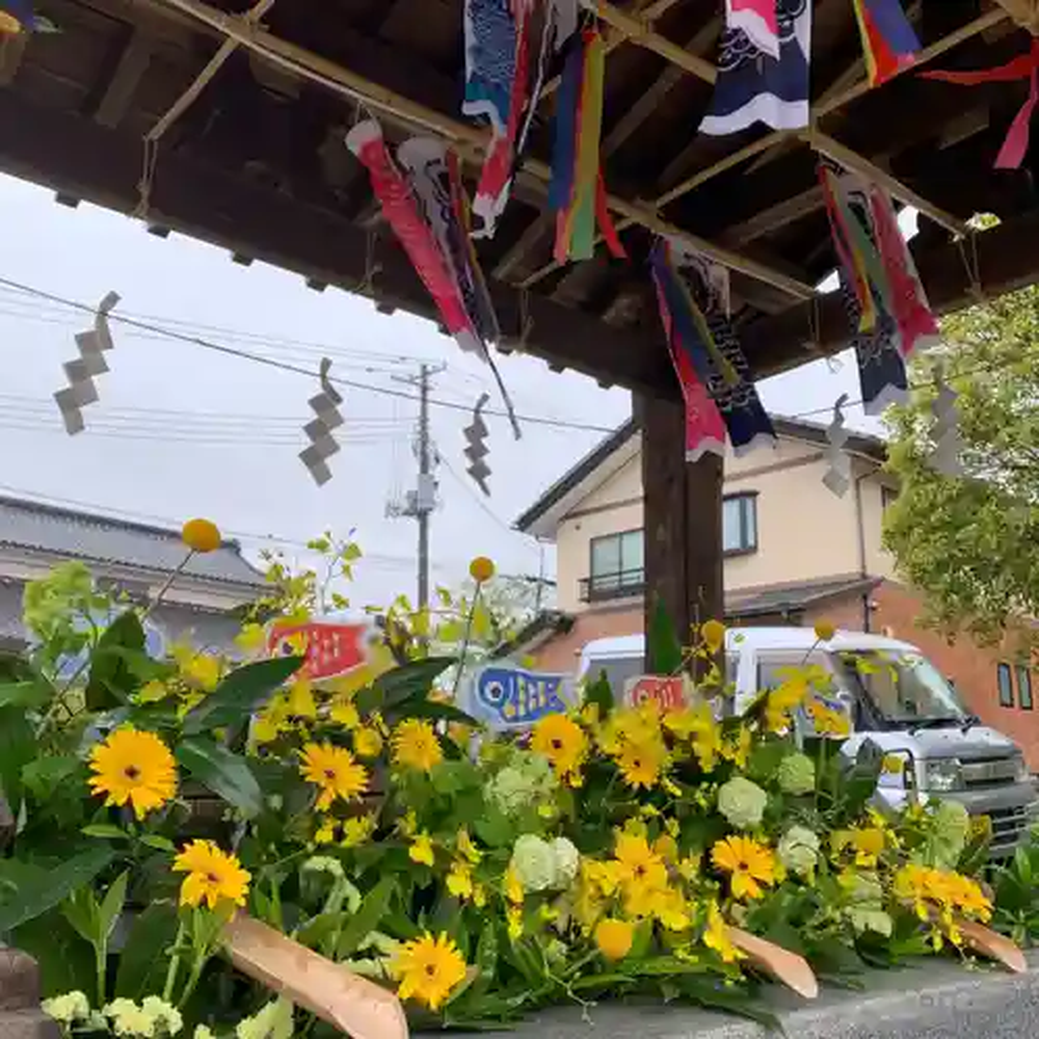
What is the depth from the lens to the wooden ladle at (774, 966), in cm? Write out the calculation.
Edge pixels: (728, 929), (819, 988)
True span across the view ≈ 13.4 cm
Apparent span = √((819 − 728)² + (988 − 929)²) = 108 px
Focal length ≈ 1100 px
Depth = focal length × true span ÷ apparent span = 1100 × 13.4 ÷ 108 = 136.5 cm
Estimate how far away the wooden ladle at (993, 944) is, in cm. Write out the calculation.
Edge pixels: (958, 926), (1027, 965)
True span across the view ≈ 11.6 cm
Apparent span = √((1027 − 958)² + (965 − 926)²) = 79 px
Depth = focal length × true span ÷ apparent span = 1100 × 11.6 ÷ 79 = 161.5 cm
